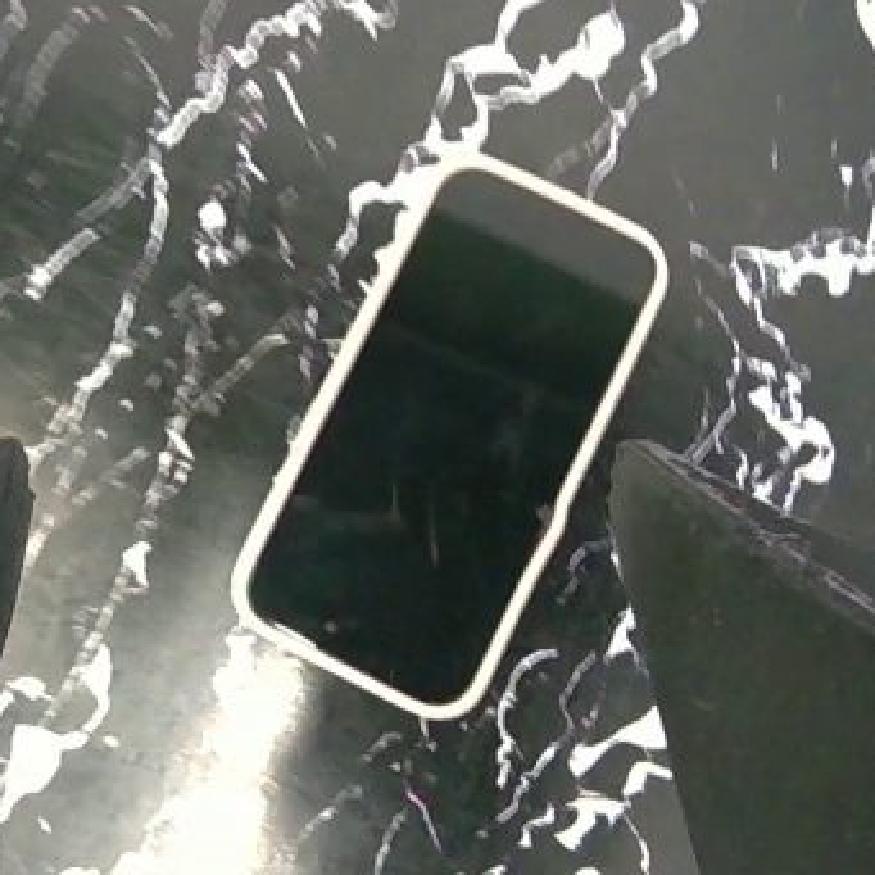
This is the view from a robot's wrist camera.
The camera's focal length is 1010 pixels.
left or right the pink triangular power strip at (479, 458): No pink triangular power strip in view
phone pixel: (455, 437)
